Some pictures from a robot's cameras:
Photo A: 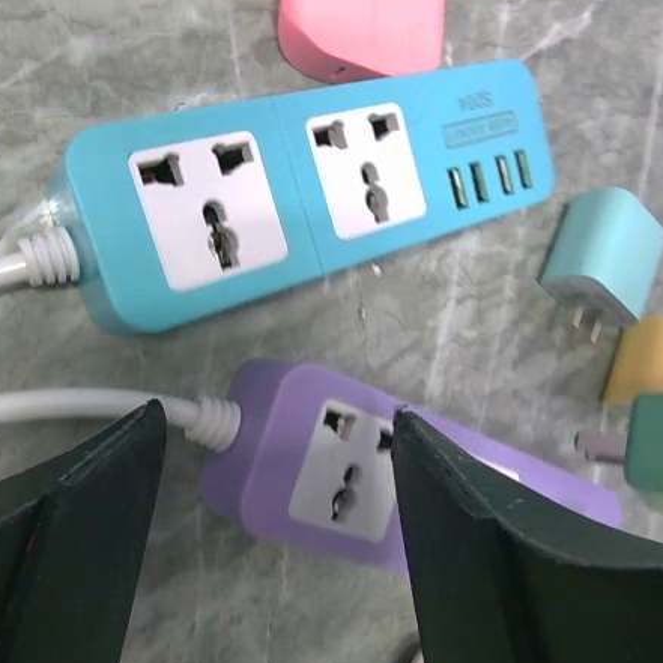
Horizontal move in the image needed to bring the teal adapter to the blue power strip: left.
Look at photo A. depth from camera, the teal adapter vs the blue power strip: farther
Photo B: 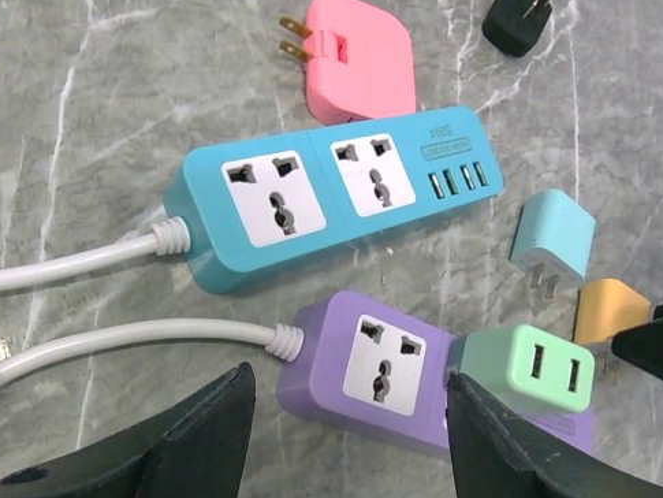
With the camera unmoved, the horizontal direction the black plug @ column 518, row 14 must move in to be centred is left.
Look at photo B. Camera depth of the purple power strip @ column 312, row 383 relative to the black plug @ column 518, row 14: closer.
